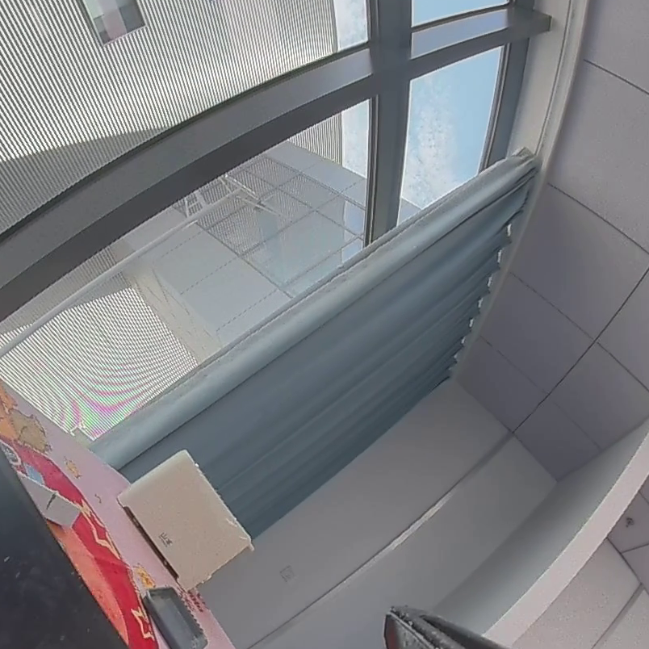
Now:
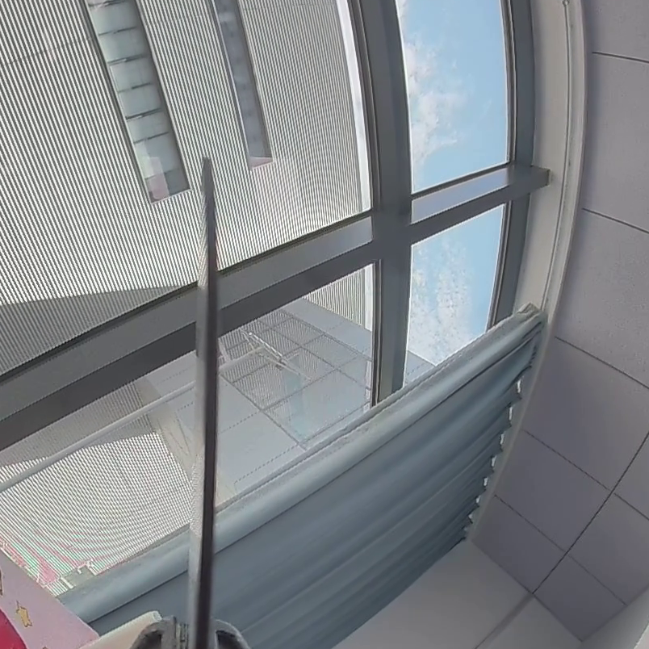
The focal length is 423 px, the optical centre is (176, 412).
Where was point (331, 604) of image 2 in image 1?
[327, 439]
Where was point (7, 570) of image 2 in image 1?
[48, 427]
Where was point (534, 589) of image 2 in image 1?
[515, 428]
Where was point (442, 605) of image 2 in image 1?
[428, 440]
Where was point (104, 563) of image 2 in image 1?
[114, 416]
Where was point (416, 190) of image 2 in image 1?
[413, 25]
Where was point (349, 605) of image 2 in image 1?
[343, 440]
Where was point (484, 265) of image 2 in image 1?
[473, 106]
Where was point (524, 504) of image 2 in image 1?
[508, 346]
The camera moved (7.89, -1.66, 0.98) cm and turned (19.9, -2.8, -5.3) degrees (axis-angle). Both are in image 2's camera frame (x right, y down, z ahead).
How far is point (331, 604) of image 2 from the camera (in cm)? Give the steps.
Match in image 1: (327, 439)
Lens distortion: too large to triangulate
Estimated depth ≈ 191.1 cm
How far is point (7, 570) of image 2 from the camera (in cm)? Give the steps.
Match in image 1: (48, 427)
Lens distortion: too large to triangulate
Estimated depth ≈ 60.1 cm
